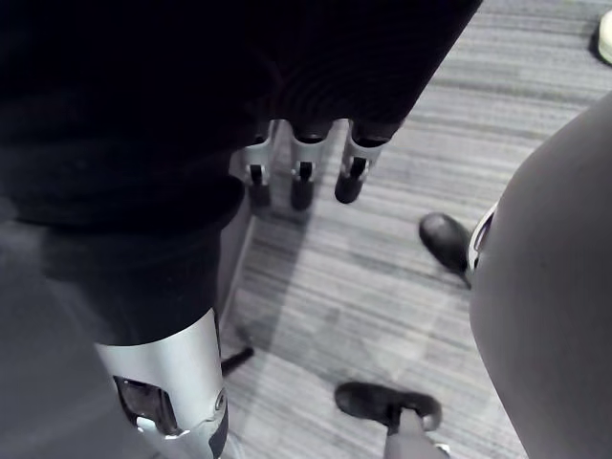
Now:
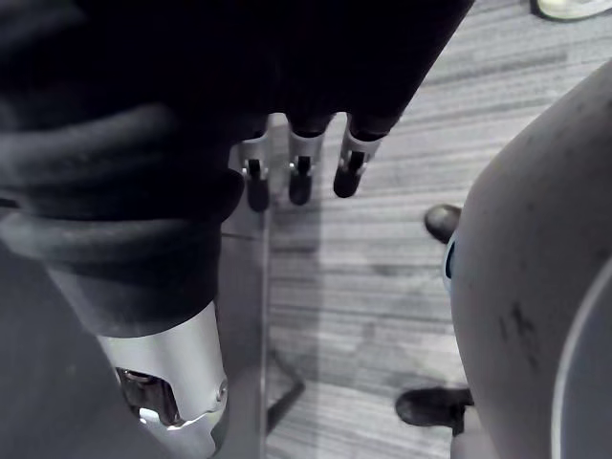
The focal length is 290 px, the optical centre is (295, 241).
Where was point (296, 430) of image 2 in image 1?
[233, 393]
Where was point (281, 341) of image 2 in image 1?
[244, 305]
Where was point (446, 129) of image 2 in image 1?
[469, 139]
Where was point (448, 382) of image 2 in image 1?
[391, 383]
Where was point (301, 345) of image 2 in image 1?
[262, 313]
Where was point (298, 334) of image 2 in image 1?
[263, 302]
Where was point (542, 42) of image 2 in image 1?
[588, 82]
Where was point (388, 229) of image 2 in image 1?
[381, 223]
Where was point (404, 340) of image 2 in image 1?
[363, 334]
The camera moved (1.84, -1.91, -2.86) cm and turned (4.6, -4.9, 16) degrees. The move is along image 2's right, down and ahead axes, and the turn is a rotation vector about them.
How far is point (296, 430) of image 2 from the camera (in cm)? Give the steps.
In image 1: (233, 393)
Lens distortion: small
With the camera's turn undone = (233, 393) rotated by (-4.6, 4.9, -16) degrees = (305, 431)
Parallax in x = 305 - 296 = 9 px, too small to triangulate
Depth ~ 67.7 cm
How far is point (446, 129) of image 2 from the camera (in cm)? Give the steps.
In image 1: (469, 139)
Lens distortion: small
With the camera's turn undone = (469, 139) rotated by (-4.6, 4.9, -16) degrees = (465, 112)
Parallax in x = 465 - 446 = 19 px
Pixels from centre = 465 - 295 = 170 px
Depth = (focal length * move right - pixels from centre * move ahead) / parallax = (290 * 1.84 - 170 * (-2.86)) / 19 = (533.6 - (-486.2)) / 19 = 1019.8 / 19 = 53.7 cm
